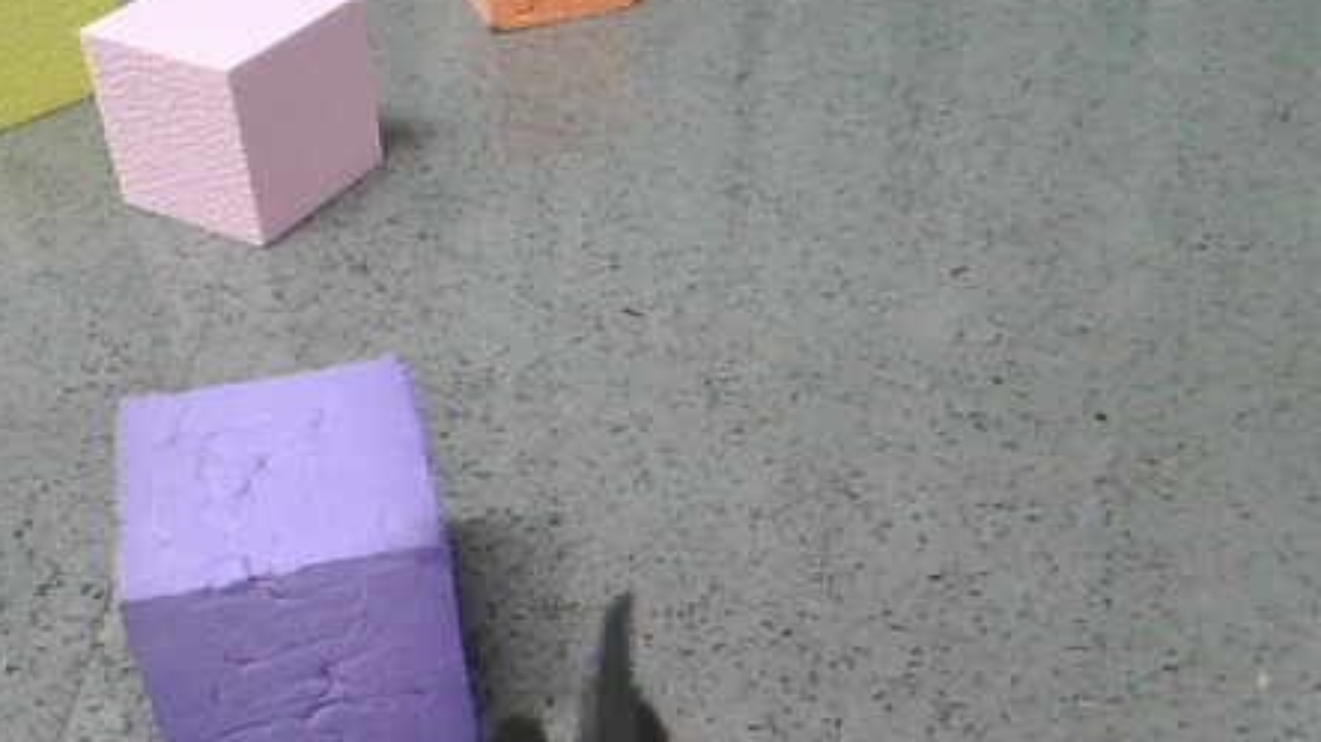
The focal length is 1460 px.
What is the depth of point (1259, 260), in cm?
41.4
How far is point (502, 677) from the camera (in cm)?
31.2
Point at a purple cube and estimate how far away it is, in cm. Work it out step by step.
Location: (290, 603)
Opposite edges: (122, 616), (447, 539)
Apparent span = sqrt((447 - 122)^2 + (616 - 539)^2) = 334 px
True span ≈ 5.8 cm
Distance from the camera = focal length * true span / apparent span = 1460 * 5.8 / 334 = 25.4 cm
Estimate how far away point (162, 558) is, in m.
0.261
